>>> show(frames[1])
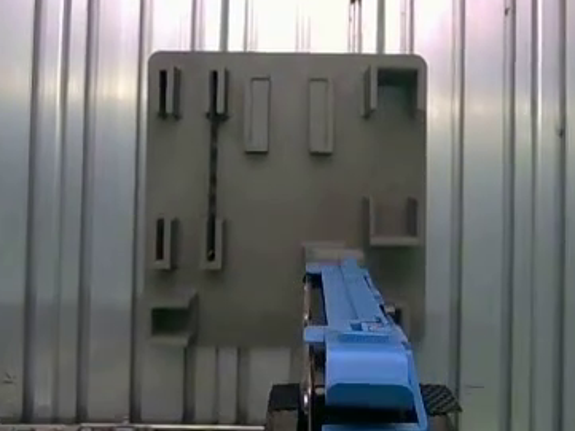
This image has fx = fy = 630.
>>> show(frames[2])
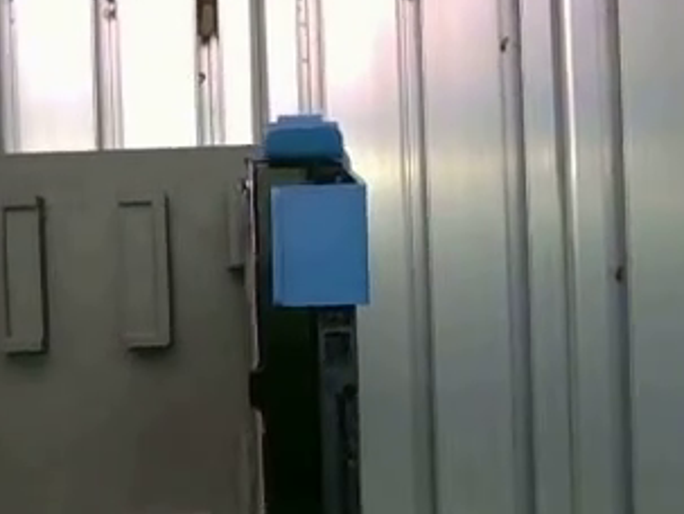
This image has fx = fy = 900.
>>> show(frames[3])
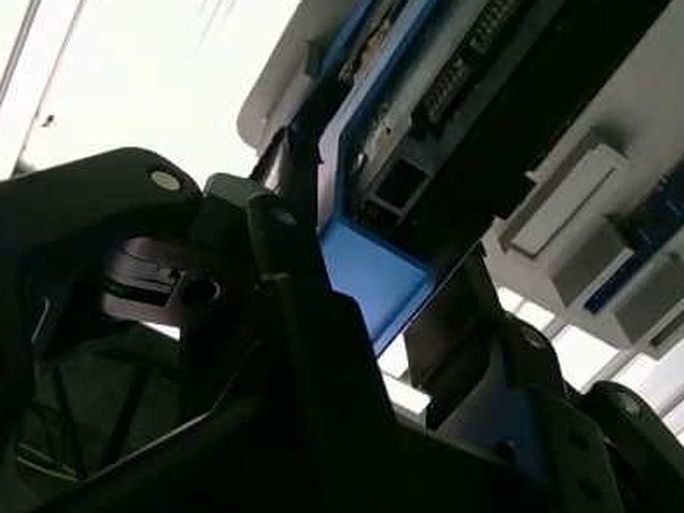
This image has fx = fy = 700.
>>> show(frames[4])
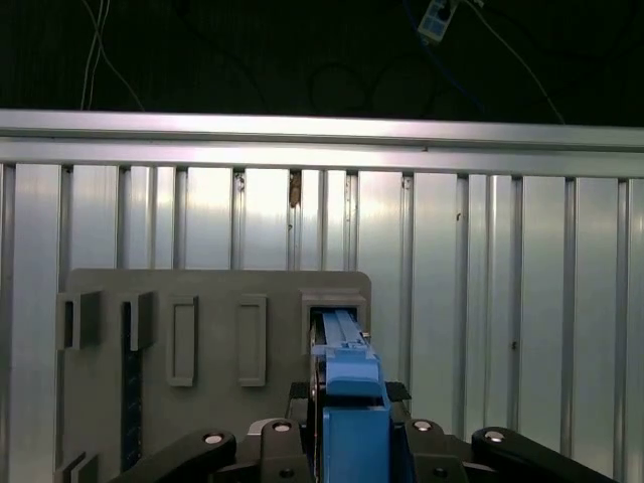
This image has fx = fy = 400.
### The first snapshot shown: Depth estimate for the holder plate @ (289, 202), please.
47.0 cm

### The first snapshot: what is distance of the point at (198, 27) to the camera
47.9 cm

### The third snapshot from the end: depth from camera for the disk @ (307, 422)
19.6 cm

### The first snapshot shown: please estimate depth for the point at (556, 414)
48.2 cm

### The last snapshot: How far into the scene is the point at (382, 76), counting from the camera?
110.7 cm

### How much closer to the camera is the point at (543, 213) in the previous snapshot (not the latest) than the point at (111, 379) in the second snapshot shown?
5.8 cm

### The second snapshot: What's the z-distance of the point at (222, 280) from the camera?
34.0 cm

